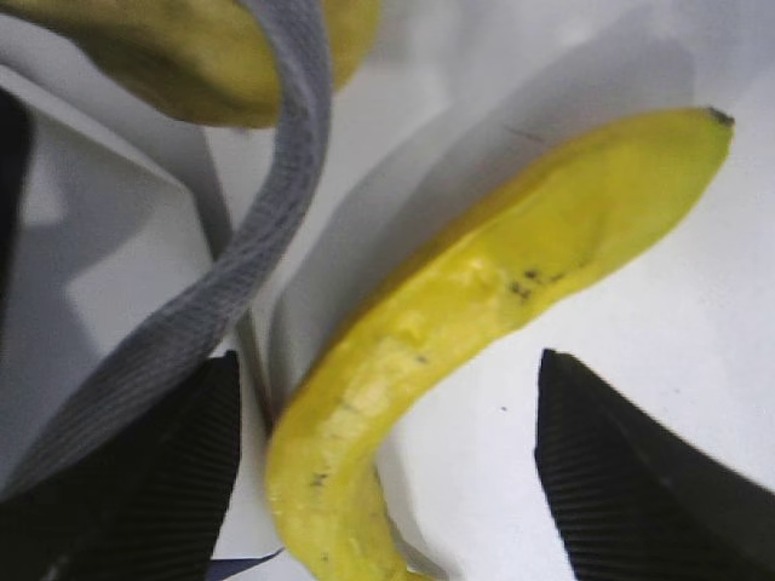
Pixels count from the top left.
Please indicate whether the pear at (182, 61) is to the right or left of the gripper jaws in the image.
Left.
From the gripper, is the loose grey strap at (242, 256) toward the right or left edge of the image?
Left.
From the pear at (182, 61), is the loose grey strap at (242, 256) down or up in the frame?
Down.
